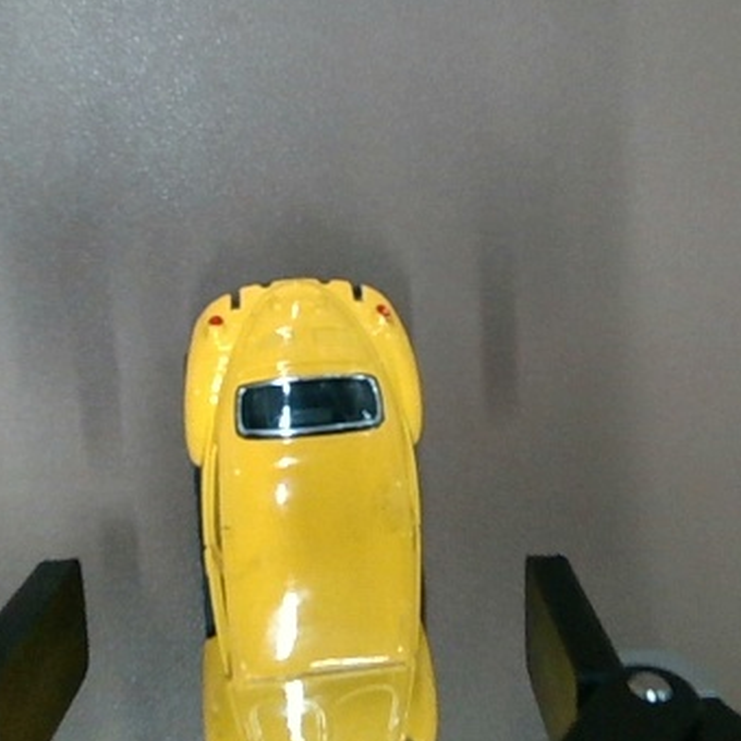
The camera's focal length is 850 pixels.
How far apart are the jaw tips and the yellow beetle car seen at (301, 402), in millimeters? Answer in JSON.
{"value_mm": 35}

